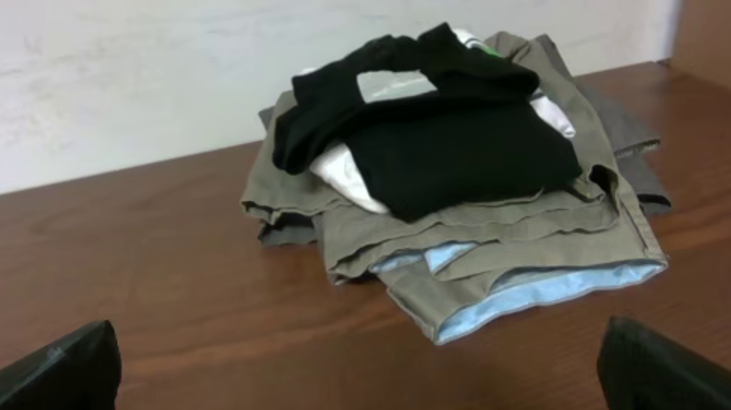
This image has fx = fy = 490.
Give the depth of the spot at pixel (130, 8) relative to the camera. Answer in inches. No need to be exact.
20 inches
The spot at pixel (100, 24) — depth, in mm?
508 millimetres
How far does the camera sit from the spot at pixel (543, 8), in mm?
603 millimetres
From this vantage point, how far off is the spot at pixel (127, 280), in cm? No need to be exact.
41 centimetres
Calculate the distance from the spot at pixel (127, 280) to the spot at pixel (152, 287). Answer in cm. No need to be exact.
3 centimetres
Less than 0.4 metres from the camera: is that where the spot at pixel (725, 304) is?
yes
